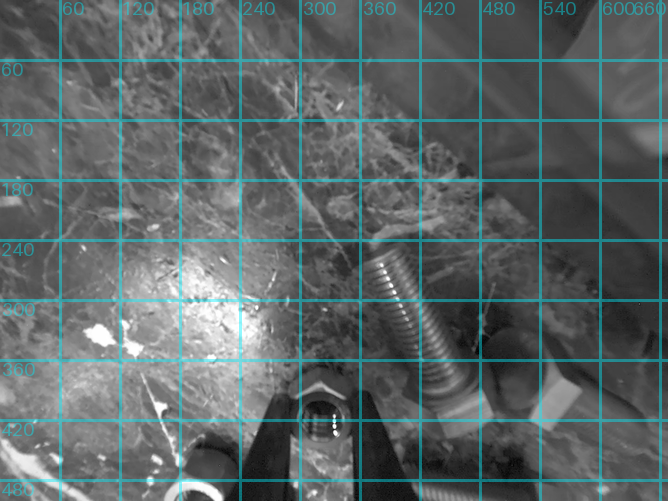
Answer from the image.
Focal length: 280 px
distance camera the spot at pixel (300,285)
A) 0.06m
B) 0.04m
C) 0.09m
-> C
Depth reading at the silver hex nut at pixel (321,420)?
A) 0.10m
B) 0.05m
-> A
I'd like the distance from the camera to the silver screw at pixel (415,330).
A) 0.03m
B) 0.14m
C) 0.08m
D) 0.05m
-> C
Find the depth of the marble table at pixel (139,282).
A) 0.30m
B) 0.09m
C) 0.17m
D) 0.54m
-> B
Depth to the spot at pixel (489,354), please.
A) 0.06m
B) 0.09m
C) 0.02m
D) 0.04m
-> B
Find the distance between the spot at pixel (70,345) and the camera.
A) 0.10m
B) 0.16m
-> A
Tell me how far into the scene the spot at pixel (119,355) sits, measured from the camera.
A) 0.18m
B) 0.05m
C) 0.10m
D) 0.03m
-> C
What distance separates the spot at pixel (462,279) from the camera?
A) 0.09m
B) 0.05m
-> A
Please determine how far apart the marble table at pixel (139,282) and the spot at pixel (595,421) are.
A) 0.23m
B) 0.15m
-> B
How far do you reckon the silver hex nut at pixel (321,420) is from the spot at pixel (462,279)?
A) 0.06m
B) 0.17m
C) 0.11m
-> A
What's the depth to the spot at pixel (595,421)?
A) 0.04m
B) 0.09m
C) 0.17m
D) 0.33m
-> B
